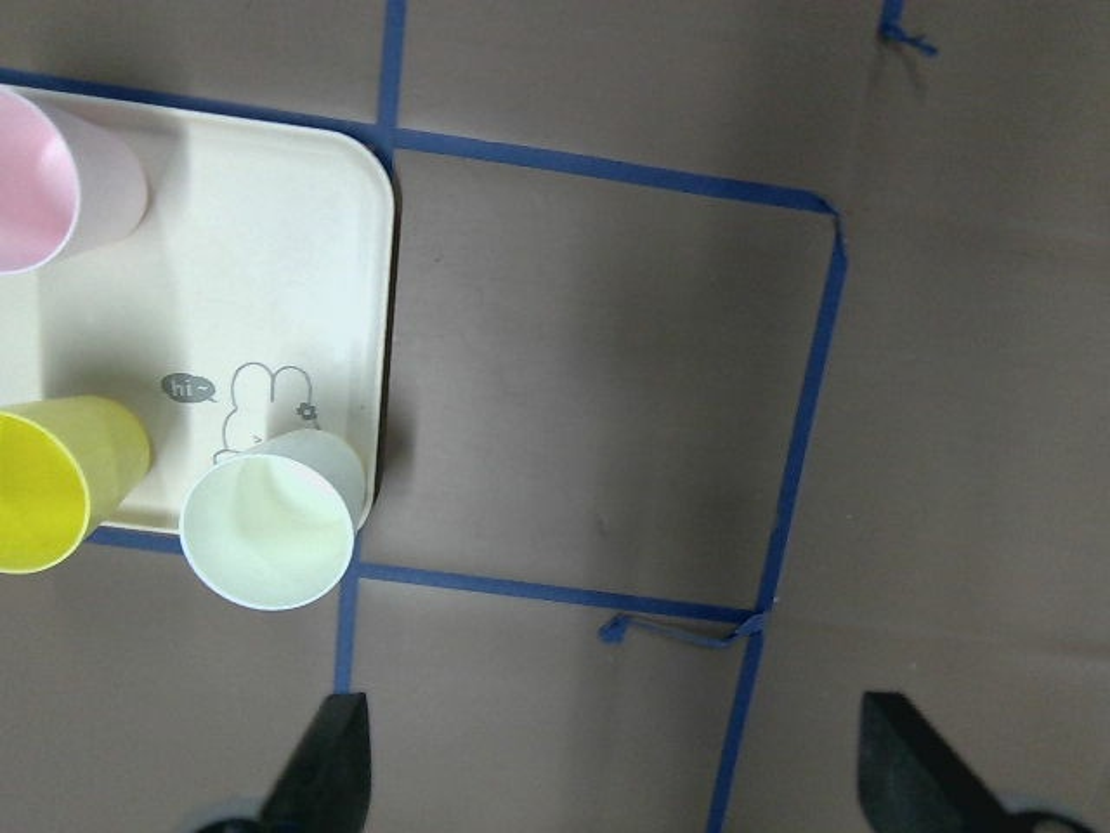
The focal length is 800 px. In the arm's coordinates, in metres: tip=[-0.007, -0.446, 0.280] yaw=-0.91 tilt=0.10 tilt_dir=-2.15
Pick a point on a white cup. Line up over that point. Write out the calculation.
White cup: at (271, 519)
Going straight down, the gripper lands at: (568, 419)
Offset right in the image: about -0.164 m
Offset up in the image: about -0.050 m
Image right, in the arm's axes = (cos(yaw), sin(yaw)) = (cos(-0.91), sin(-0.91)) = (0.614, -0.790)
Image up, in the arm's axes = (-sin(yaw), cos(yaw)) = (0.790, 0.614)
Move = offset right * image right + offset up * image up = -0.164 * (0.614, -0.790) + (-0.050) * (0.790, 0.614) = (-0.140, 0.099) m
New position = tip + move = (-0.007, -0.446) + (-0.140, 0.099) = (-0.147, -0.347) m
Length of the move = sqrt((-0.140)^2 + 0.099^2) = 0.171 m
Lined up to begin with (within 0.02 m)? 0.171 >= 0.02, so no
